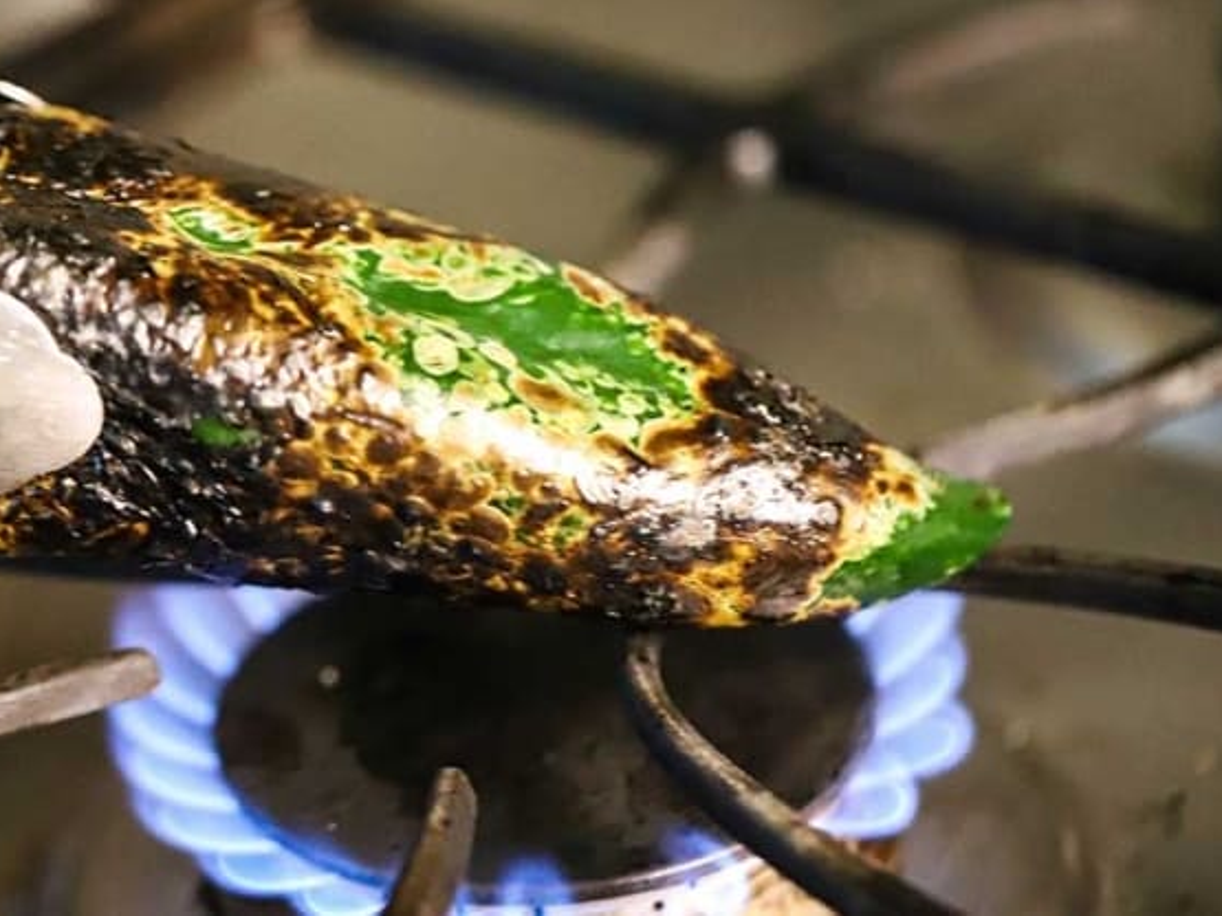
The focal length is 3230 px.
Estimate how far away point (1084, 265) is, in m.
0.44
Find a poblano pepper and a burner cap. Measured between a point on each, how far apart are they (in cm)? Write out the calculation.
Poblano pepper: at (375, 393), depth ≈ 31.7 cm
Burner cap: at (520, 734), depth ≈ 35.2 cm
Offset across the image ≈ 4.1 cm
Depth offset = 35.2 − 31.7 = 3.5 cm
Straight-line distance = √(offset across the image² + depth offset²) = √(4.1² + 3.5²) = 5.4 cm
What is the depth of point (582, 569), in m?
0.32
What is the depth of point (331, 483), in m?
0.32
